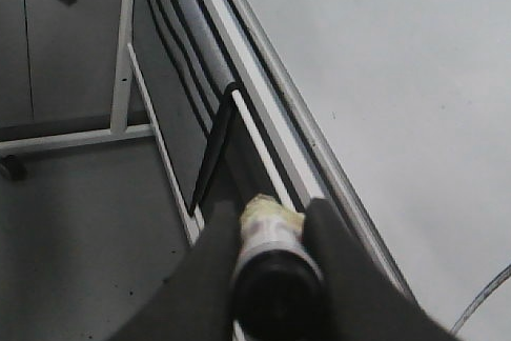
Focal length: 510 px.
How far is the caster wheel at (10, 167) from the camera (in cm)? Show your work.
True span ≈ 6.1 cm
Edges: (5, 156), (17, 180)
Span in the image = sqrt((17 - 5)^2 + (180 - 156)^2) = 27 px
Distance from the camera = focal length * true span / span in the image = 510 * 6.1 / 27 = 115.2 cm
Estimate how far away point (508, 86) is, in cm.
26.3
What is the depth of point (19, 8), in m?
0.926
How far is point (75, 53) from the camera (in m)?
1.068
